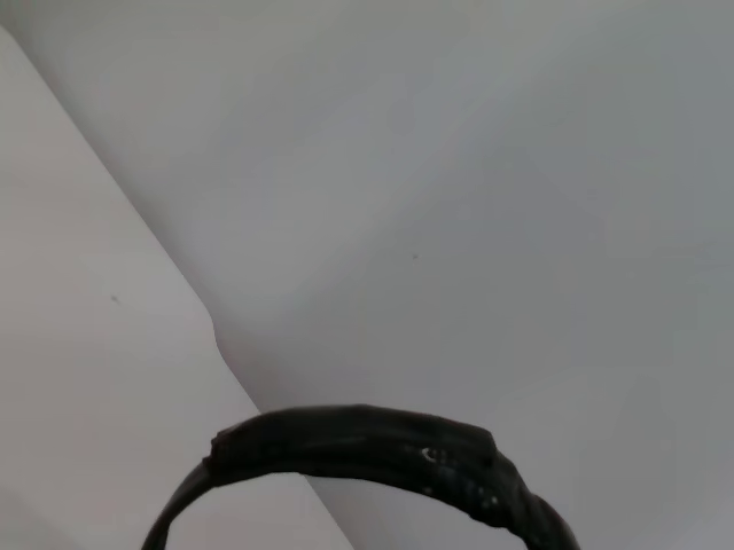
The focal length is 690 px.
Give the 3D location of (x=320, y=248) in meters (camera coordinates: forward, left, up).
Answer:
(0.548, 0.043, 0.023)

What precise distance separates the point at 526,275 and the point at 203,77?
1.123 feet

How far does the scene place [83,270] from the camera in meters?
0.478

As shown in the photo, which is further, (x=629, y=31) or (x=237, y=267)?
(x=237, y=267)

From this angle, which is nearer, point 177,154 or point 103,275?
point 103,275

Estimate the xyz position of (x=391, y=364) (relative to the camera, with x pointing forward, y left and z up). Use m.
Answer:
(0.511, -0.012, -0.065)

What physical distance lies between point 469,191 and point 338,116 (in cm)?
13.0

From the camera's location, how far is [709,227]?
0.430 metres

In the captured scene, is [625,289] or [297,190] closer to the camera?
[625,289]

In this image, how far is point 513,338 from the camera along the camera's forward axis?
0.475 m

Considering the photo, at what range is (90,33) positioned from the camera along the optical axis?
0.688 metres

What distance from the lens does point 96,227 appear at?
1.776ft

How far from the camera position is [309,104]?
568 mm

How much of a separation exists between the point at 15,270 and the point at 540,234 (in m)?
0.334

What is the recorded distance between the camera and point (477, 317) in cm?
48.7

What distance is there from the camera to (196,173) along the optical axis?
0.611 meters

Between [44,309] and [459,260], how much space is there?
271mm

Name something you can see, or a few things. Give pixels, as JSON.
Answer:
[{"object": "handle", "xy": [379, 454]}]
